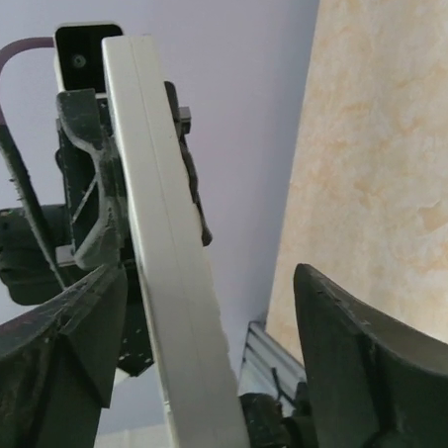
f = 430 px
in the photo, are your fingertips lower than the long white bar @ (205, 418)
no
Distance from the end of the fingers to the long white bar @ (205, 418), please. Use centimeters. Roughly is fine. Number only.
5
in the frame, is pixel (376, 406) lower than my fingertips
yes
